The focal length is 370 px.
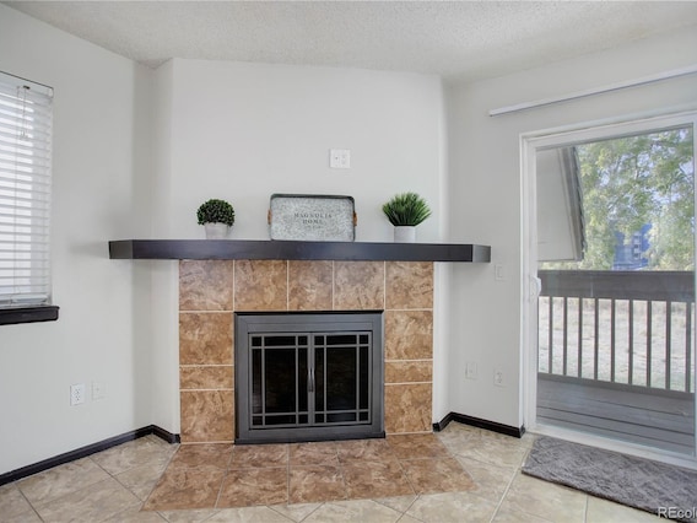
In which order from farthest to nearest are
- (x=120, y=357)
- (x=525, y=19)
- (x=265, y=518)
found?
(x=120, y=357) → (x=525, y=19) → (x=265, y=518)

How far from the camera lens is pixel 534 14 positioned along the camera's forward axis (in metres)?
1.79

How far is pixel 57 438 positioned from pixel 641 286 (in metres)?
3.24

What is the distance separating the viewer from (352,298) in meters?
2.25

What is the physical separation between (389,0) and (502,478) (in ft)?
7.60

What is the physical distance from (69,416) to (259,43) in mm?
2235

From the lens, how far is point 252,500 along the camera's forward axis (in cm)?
165

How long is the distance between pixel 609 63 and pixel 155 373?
3161 mm

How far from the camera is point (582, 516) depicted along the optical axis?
1.58 metres

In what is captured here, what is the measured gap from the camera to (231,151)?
2207 millimetres

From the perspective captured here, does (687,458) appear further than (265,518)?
Yes

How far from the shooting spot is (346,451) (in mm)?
2092

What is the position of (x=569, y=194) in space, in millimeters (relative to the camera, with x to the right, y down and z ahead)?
(1349, -409, 2301)

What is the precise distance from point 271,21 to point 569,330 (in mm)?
2418

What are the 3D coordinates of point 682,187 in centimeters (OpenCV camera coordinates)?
(176, -39, 199)

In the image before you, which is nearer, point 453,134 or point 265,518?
point 265,518

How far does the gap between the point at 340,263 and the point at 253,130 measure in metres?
0.94

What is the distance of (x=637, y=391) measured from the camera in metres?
2.16

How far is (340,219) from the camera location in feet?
7.21

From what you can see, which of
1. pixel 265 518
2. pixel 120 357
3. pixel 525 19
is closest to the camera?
pixel 265 518

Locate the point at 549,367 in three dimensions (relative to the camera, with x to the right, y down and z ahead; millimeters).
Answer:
(1261, 667, 2373)

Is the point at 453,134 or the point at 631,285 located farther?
the point at 453,134

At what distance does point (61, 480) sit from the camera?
1.80 metres
